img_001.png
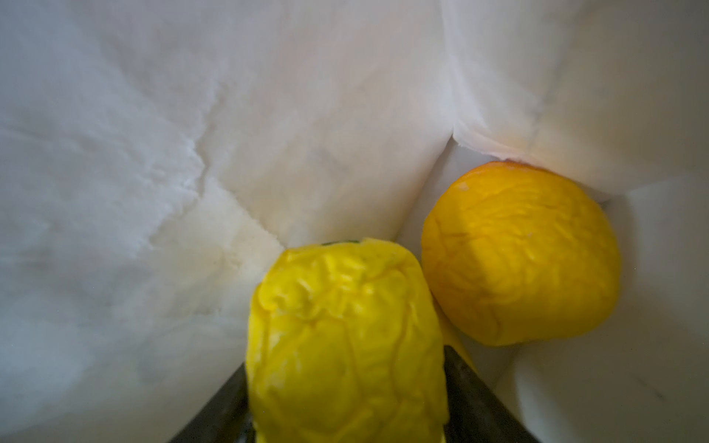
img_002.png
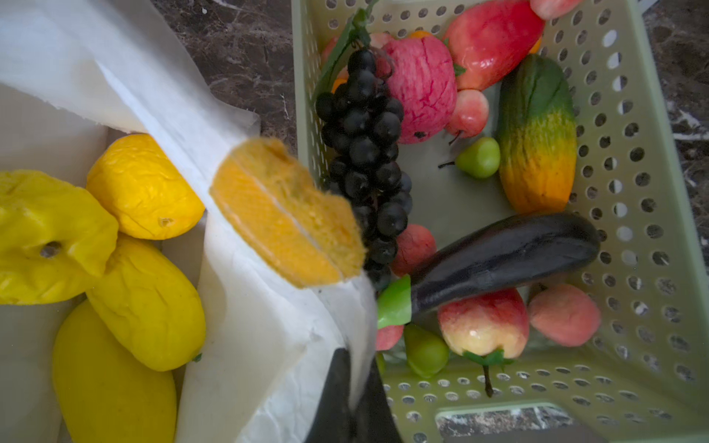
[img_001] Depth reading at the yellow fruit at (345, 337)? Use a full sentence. The distance between the camera and the yellow fruit at (345, 337) comes out to 63mm.
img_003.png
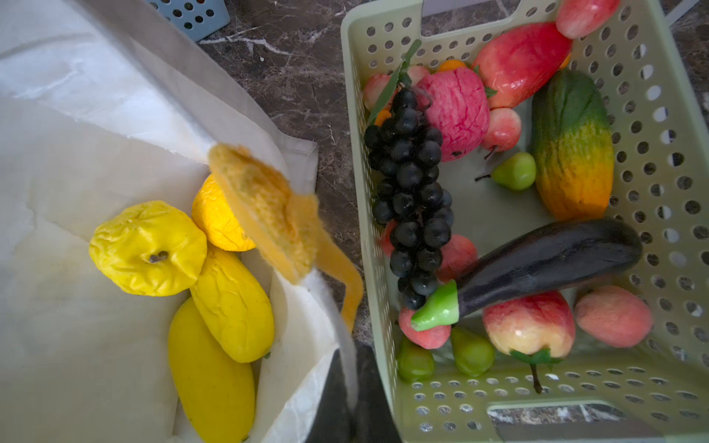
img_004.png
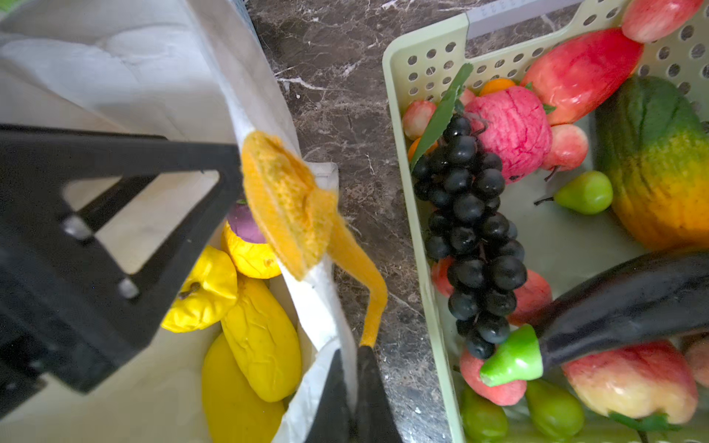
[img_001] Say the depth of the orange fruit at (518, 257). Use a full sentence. From the lens, the orange fruit at (518, 257) is about 83mm away.
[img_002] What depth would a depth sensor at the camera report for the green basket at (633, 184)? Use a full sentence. Seen from the camera, the green basket at (633, 184) lies at a depth of 157mm.
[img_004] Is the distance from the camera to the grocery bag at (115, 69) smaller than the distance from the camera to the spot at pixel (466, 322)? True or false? True
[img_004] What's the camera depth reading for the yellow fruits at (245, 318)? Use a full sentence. Relative to the camera, the yellow fruits at (245, 318) sit at a depth of 218mm.
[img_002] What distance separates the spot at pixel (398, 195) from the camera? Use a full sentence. The z-distance from the camera to the spot at pixel (398, 195) is 155mm.
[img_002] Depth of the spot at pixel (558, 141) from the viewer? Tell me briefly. The depth at the spot at pixel (558, 141) is 176mm.
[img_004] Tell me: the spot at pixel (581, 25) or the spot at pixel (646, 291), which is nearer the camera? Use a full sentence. Between the spot at pixel (581, 25) and the spot at pixel (646, 291), the one closer to the camera is the spot at pixel (646, 291).
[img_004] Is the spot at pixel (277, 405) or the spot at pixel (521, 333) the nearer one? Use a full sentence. Of the spot at pixel (277, 405) and the spot at pixel (521, 333), the camera is closer to the spot at pixel (521, 333).
